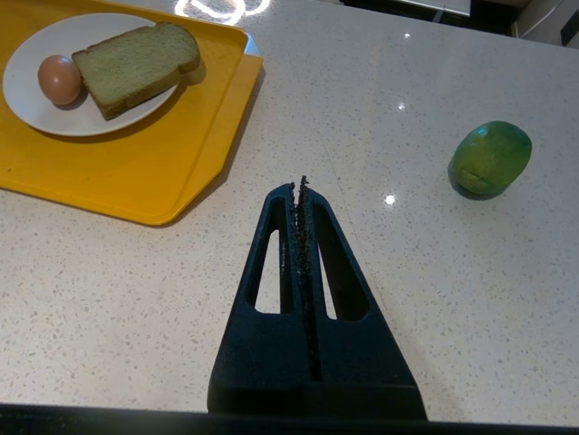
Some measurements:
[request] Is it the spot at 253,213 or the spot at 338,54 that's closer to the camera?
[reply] spot at 253,213
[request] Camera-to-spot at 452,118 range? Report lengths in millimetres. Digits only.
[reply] 455
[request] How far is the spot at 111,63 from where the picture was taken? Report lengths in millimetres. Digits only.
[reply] 404
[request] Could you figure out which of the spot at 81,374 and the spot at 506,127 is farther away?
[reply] spot at 506,127
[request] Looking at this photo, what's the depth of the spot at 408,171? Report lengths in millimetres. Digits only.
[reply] 407
